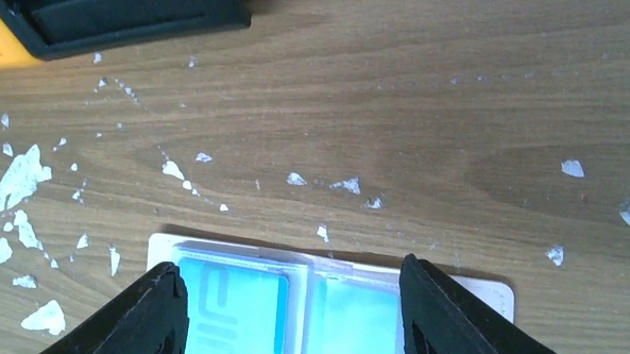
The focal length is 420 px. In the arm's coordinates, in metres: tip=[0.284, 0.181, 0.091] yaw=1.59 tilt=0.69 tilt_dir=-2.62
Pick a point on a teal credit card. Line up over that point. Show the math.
Teal credit card: pixel (237, 304)
Going straight down, the gripper lands at: (368, 246)
Offset right in the picture ≈ -0.055 m
Offset up in the picture ≈ -0.025 m
Picture right, in the arm's axes = (cos(yaw), sin(yaw)) = (cos(1.59), sin(1.59)) = (-0.019, 1.000)
Picture up, in the arm's axes = (-sin(yaw), cos(yaw)) = (-1.000, -0.019)
Move = offset right · picture right + offset up · picture up = -0.055 · (-0.019, 1.000) + (-0.025) · (-1.000, -0.019) = (0.026, -0.055) m
New position = tip + move = (0.284, 0.181) + (0.026, -0.055) = (0.310, 0.126) m
Length of the move = √(0.026² + (-0.055)²) = 0.061 m
Lined up before the move (within 0.02 m)? 0.061 ≥ 0.02, so no
